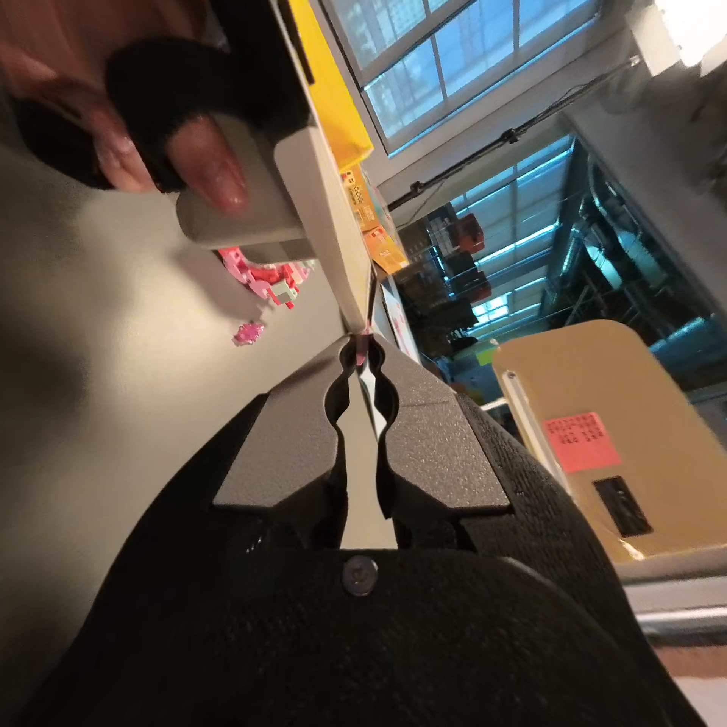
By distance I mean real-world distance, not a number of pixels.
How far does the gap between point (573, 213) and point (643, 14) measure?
15.183 ft

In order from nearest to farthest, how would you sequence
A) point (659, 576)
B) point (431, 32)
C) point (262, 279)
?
point (262, 279) → point (431, 32) → point (659, 576)

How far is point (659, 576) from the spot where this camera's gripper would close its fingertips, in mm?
4563

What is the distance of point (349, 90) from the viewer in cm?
266.3

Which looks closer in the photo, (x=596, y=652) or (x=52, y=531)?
(x=596, y=652)

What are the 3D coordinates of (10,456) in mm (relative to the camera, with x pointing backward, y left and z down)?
(-92, 106, 28)

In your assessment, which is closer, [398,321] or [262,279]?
[262,279]

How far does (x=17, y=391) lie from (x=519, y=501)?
0.150m

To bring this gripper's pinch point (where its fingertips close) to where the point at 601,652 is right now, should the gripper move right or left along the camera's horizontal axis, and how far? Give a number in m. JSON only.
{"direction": "right", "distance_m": 0.033}

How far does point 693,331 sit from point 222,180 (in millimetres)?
4631

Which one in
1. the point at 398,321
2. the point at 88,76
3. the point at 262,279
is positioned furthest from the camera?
the point at 398,321

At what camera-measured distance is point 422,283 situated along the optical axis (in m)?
4.639

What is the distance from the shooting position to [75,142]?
0.120m

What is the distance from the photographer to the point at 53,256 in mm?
122

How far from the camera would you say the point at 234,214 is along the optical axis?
105 mm

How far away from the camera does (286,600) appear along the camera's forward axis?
0.047 meters

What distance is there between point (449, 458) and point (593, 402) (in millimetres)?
524

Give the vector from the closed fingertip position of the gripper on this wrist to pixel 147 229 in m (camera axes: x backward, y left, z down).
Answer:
(-0.015, 0.119, -0.060)

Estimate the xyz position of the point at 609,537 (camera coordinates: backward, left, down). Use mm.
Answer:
(-391, -315, 222)

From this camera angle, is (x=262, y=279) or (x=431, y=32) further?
(x=431, y=32)

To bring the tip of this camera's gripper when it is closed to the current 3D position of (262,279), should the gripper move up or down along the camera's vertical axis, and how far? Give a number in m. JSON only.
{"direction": "up", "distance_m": 0.048}

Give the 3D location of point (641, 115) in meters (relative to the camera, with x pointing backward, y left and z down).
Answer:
(-2.640, -2.408, -2.149)

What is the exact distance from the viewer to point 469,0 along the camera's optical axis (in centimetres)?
238.1

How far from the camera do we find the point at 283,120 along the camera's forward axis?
0.086 m

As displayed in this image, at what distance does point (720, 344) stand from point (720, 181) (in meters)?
1.556

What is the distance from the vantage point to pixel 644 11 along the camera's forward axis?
0.768 meters

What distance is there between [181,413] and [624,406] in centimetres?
57.8
